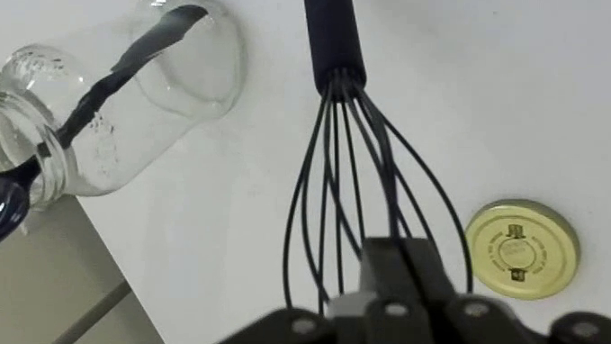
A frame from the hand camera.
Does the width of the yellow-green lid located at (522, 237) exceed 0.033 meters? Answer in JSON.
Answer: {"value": true}
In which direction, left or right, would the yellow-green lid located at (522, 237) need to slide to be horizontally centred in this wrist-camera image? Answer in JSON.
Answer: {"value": "left"}
